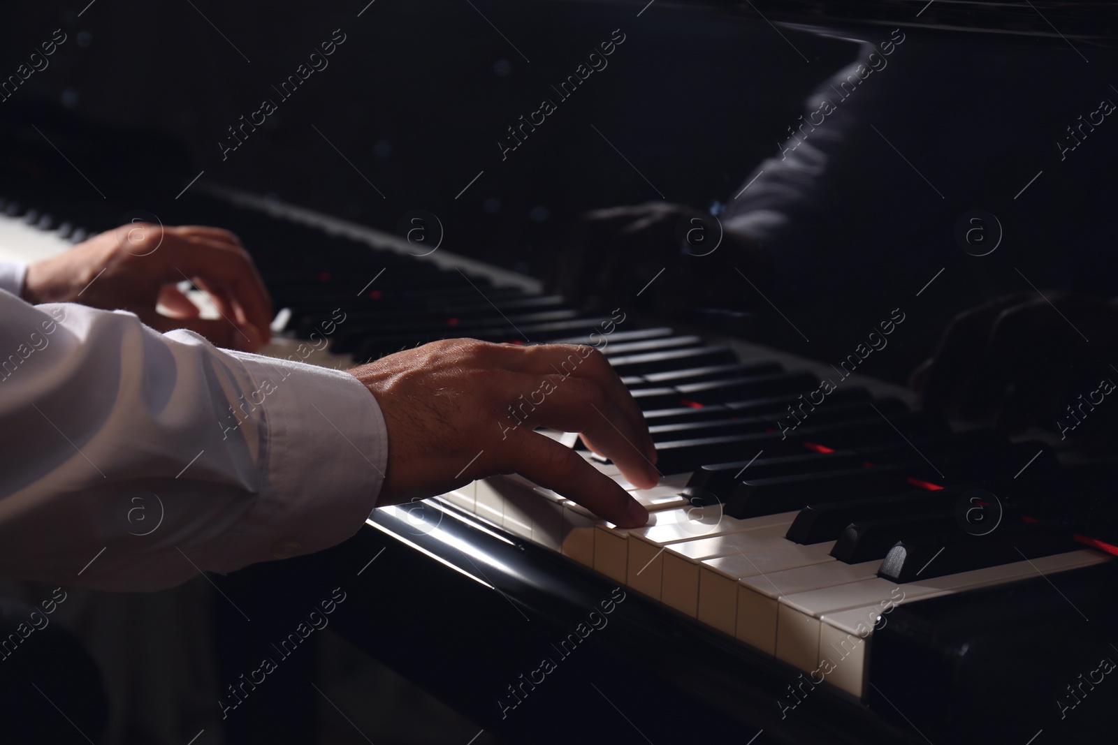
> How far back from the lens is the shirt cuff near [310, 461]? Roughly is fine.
approx. 0.64 metres
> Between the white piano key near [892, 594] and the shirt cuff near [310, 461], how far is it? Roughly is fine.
approx. 0.25 metres
